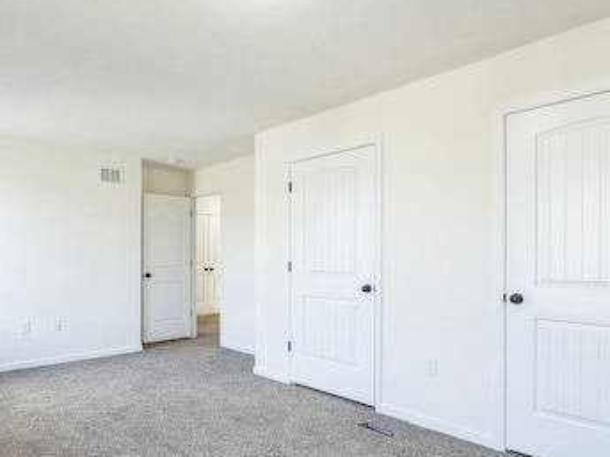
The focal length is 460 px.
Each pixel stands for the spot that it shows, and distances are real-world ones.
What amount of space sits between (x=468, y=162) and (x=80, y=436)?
314 centimetres

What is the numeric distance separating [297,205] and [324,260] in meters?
0.59

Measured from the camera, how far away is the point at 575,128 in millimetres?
2785

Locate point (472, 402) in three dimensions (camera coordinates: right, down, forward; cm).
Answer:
(107, 115, 310)

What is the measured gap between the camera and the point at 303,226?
4250 mm

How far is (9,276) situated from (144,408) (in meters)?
2.29

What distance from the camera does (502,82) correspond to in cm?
307

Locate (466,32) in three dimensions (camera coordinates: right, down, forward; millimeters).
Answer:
(875, -1076, 2772)

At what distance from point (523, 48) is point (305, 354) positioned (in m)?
2.83

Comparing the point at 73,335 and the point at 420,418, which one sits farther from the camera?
the point at 73,335

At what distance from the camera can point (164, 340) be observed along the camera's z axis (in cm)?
616

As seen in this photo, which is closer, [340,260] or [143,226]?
[340,260]

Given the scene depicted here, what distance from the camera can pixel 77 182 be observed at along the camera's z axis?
5.06 m

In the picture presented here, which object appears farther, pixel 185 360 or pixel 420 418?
pixel 185 360

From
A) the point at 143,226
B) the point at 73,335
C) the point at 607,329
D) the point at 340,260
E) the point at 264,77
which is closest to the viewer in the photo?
the point at 607,329

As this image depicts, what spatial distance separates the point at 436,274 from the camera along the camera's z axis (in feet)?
10.9

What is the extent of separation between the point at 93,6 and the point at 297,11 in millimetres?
1028

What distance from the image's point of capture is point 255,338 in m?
5.07

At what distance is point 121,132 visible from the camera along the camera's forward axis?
4.56 meters

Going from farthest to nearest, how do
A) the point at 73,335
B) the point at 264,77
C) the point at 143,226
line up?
the point at 143,226, the point at 73,335, the point at 264,77

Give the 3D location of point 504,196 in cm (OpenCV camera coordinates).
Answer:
(120, -18, 302)

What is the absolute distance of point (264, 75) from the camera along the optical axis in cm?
324

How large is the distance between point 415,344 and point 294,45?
7.16 feet
